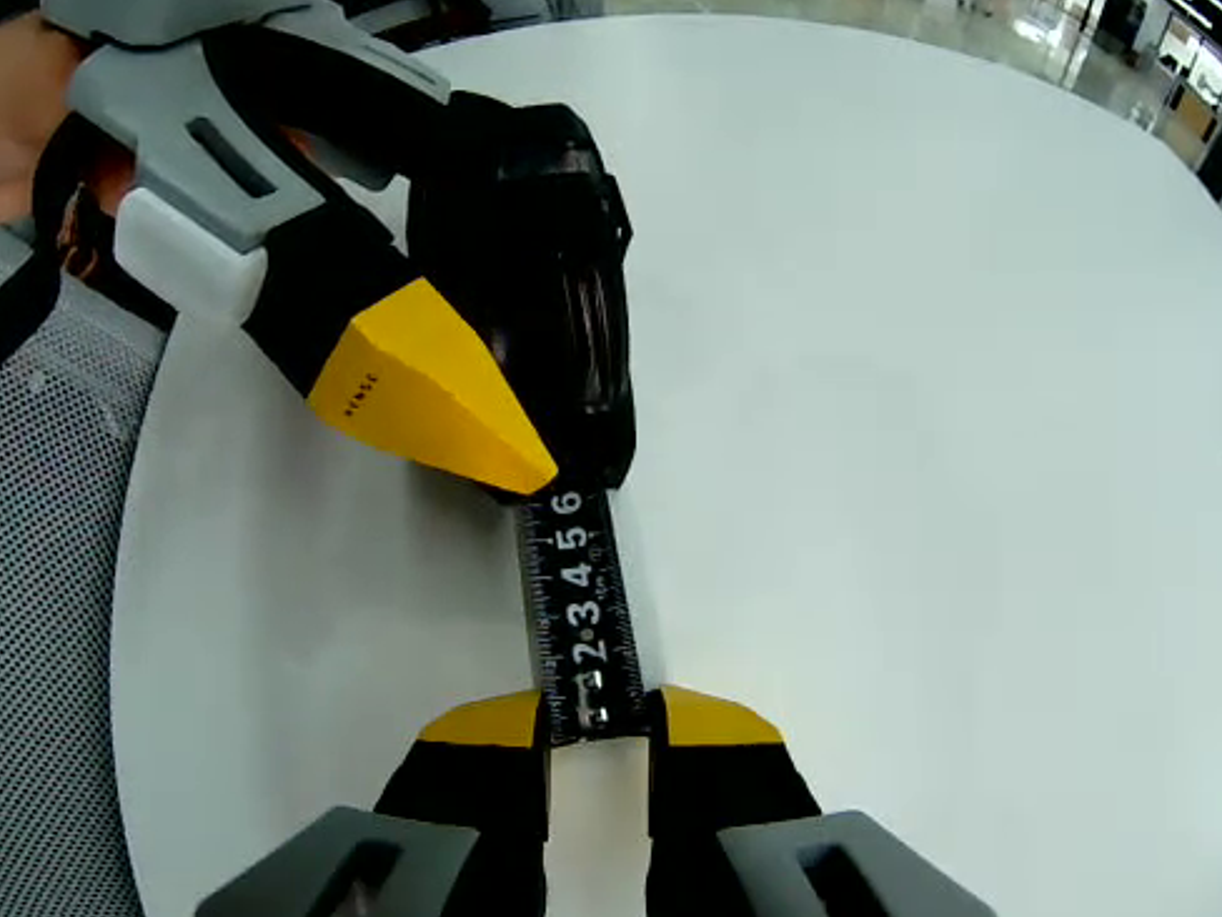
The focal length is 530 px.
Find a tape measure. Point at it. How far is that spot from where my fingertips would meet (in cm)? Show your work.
Where the fingertips would meet: pixel (614, 668), depth ~ 12.5 cm
Tape measure: pixel (577, 605), depth ~ 11.4 cm
Ahead = object depth - fingertip depth = 11.4 - 12.5 = -1.1 cm
Right of the fingertips ~ -0.9 cm
Down from the fingertips ~ -2.2 cm
Total distance = sqrt(ahead**2 + right**2 + down**2) = sqrt((-1.1)**2 + (-0.9)**2 + (-2.2)**2) = 2.6 cm
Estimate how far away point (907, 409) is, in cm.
15.3
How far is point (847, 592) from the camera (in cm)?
13.0
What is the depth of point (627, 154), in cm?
21.7
